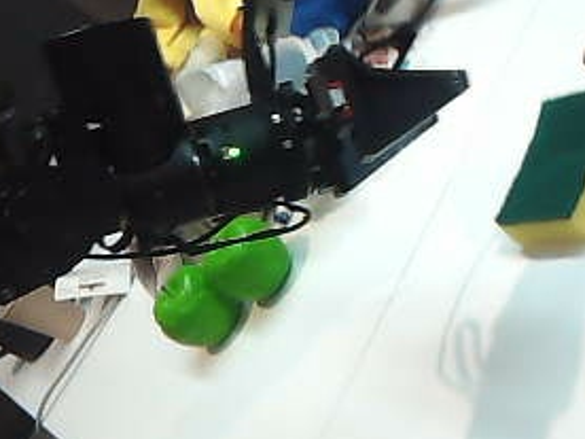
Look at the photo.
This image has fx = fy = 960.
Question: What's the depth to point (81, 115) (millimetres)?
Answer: Looks like 531 millimetres.

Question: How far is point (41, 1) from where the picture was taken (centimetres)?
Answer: Around 394.9 centimetres.

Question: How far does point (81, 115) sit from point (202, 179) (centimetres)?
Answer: Estimated: 6.9 centimetres.

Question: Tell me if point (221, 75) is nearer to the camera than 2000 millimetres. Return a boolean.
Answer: true

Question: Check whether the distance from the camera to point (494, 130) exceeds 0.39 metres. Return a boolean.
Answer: true

